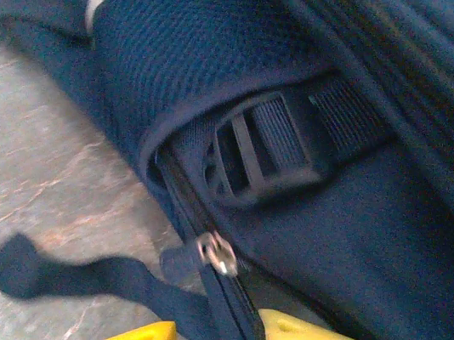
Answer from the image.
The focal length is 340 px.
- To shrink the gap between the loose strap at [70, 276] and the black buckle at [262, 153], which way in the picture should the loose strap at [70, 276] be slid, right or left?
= right
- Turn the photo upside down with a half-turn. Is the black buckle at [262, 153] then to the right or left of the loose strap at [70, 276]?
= left
